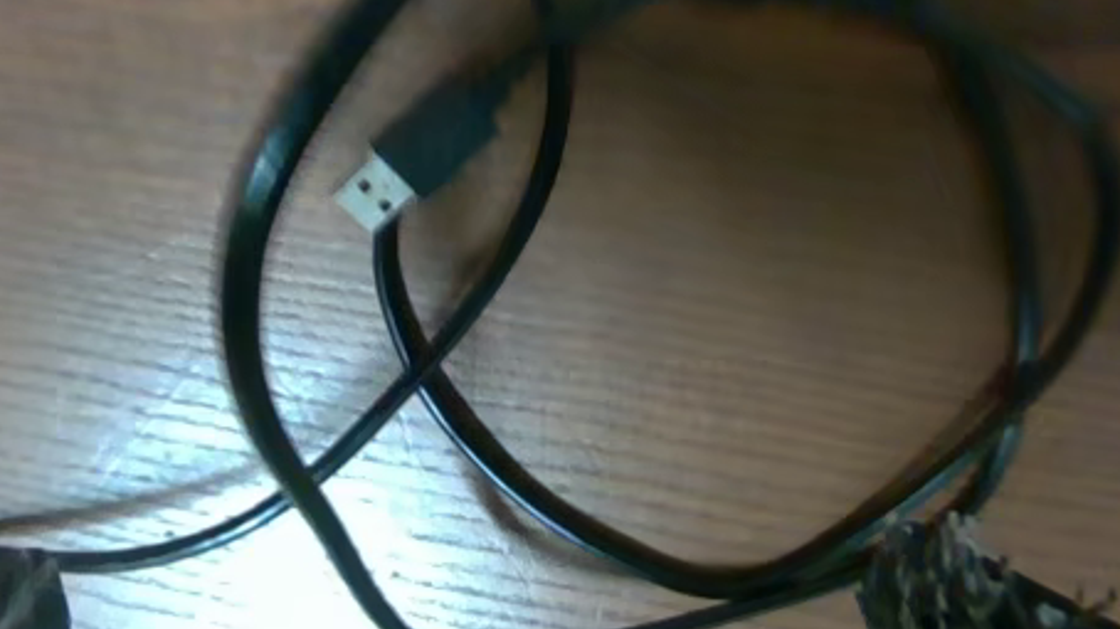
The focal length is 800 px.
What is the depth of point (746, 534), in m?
0.175
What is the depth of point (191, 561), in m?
0.186
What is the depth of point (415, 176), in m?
0.162
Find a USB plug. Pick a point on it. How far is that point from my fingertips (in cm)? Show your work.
Where the fingertips would meet: pixel (441, 620), depth: about 9.5 cm
USB plug: pixel (405, 164), depth: about 16.0 cm
Forward = object depth - fingertip depth = 16.0 - 9.5 = 6.5 cm
Right of the fingertips: about -0.7 cm
Down from the fingertips: about -6.7 cm
Total distance = sqrt(forward^2 + right^2 + down^2) = sqrt(6.5^2 + (-0.7)^2 + (-6.7)^2) = 9.4 cm
